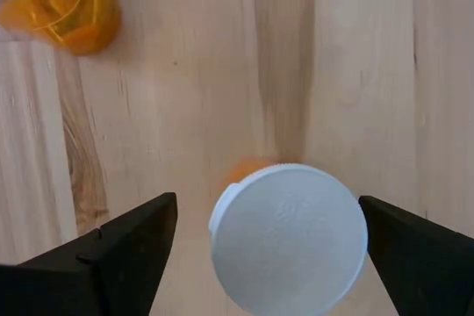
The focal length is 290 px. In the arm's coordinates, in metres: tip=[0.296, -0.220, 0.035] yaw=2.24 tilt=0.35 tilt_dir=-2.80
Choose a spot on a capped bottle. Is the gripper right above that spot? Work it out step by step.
Capped bottle: pixel (288, 236)
Where the gripper would land: (272, 210)
Gap right in the picture ≈ -0.003 m
Gap up in the picture ≈ -0.002 m
Picture right, in the arm's axes = (cos(yaw), sin(yaw)) = (cos(2.24), sin(2.24)) = (-0.620, 0.784)
Picture up, in the arm's axes = (-sin(yaw), cos(yaw)) = (-0.784, -0.620)
Move = gap right × picture right + gap up × picture up = -0.003 × (-0.620, 0.784) + (-0.002) × (-0.784, -0.620) = (0.003, -0.001) m
New position = tip + move = (0.296, -0.220) + (0.003, -0.001) = (0.299, -0.221) m
Length of the move = √(0.003² + (-0.001)²) = 0.003 m
Lined up (within 0.02 m)? 0.003 < 0.02, so yes
